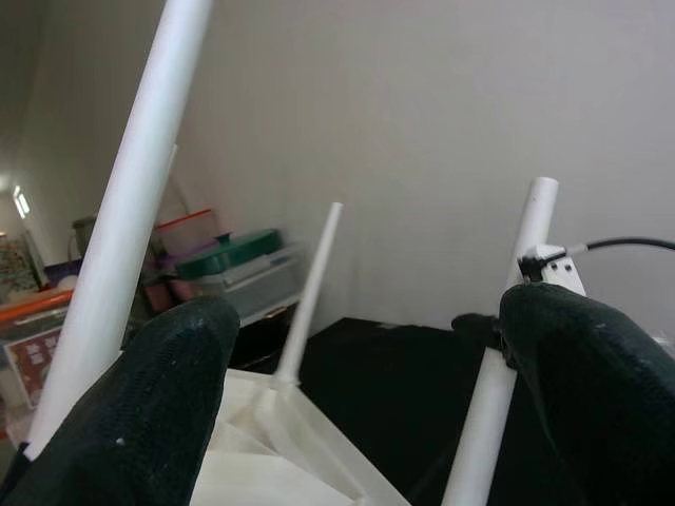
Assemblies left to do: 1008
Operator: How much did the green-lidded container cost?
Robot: The photo can't show what the container cost.
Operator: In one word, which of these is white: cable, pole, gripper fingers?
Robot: Pole
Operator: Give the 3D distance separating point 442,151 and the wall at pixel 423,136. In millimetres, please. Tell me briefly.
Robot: About 52 mm, straight-line.
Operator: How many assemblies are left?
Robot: There are 1008 assemblies left to do.
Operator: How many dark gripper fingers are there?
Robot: Two fingers
